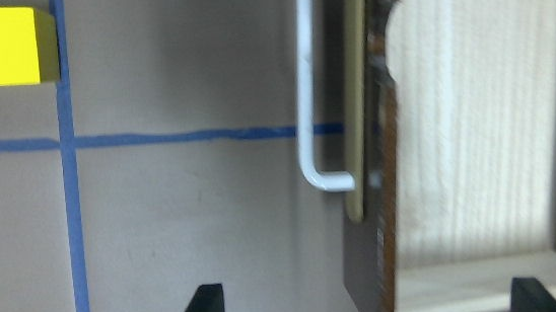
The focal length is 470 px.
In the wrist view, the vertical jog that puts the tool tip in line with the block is 0.10 m up.
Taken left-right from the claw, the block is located 0.22 m left.
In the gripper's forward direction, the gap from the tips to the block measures 0.17 m.
